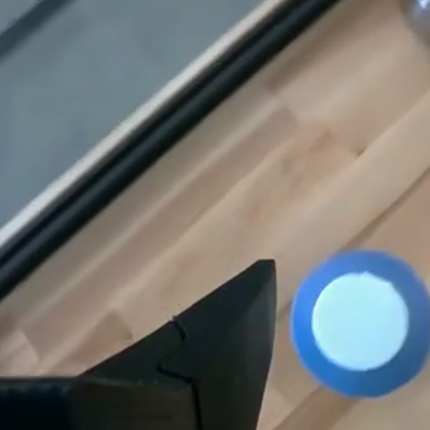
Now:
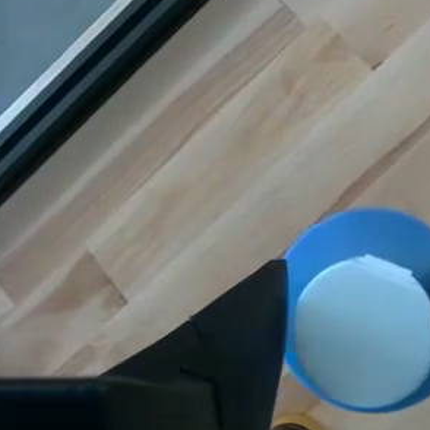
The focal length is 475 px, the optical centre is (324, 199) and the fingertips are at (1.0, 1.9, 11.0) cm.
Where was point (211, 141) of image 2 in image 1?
[223, 214]
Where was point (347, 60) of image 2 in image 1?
[336, 149]
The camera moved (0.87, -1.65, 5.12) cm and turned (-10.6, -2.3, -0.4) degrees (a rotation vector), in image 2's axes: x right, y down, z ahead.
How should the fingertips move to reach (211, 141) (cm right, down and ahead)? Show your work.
In image 1: (223, 214)
Lens distortion: small
Without the rotation = (223, 214) rotated by (10.6, 2.3, 0.4) degrees = (242, 125)
Disparity in x = 242 - 211 = 31 px
Pixels from centre = 242 - 324 = -82 px
Depth = (focal length * move right - pixels from centre * move ahead) / disparity = (475 * 0.87 - (-82) * 5.12) / 31 = (413.25 - (-419.84)) / 31 = 833.09 / 31 = 26.9 cm
Right of the camera = (x - centre x) * depth / focal length = (211 - 324) * 26.9 / 475 = -6.4 cm
Down from the camera = (y - centre y) * depth / focal length = (141 - 199) * 26.9 / 475 = -3.3 cm
From the fingertips = (right, down, depth) - fingertips = (-6.4, -3.3, 26.9) - (1.0, 1.9, 11.0) = (-7.4, -5.2, 15.9) cm
Would the fingertips close on that exact spot? no
